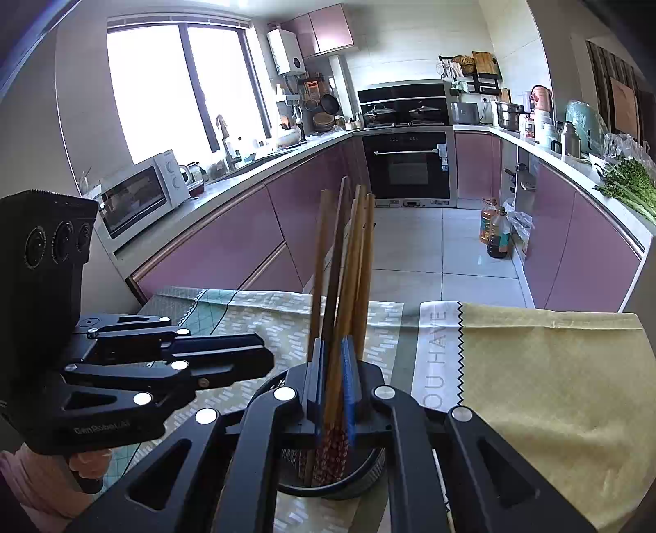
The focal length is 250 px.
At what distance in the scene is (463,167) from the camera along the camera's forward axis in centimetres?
181.0

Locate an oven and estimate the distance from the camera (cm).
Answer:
[410, 168], 202.8 cm

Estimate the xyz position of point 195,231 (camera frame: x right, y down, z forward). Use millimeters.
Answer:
(-449, -176, 746)

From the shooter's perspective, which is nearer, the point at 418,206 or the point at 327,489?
the point at 327,489

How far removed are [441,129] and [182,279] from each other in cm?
213.3

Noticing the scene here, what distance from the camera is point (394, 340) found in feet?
0.903

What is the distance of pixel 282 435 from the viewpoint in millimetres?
67

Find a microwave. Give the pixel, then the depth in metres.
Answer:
(140,197), 0.689 metres

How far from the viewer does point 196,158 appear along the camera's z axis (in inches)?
53.75

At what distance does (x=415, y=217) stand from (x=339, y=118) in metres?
1.320

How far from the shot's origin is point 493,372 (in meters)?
0.204

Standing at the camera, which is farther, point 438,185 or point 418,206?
point 418,206

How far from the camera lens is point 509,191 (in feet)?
4.554

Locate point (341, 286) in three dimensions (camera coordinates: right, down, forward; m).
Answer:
(0.007, 0.001, 0.140)

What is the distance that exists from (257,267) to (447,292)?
101.6 centimetres

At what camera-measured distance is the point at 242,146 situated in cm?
149.8

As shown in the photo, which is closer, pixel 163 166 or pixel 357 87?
pixel 163 166

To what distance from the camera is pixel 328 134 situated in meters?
2.055

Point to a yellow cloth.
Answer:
(554, 390)

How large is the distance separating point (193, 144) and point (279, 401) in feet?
5.996
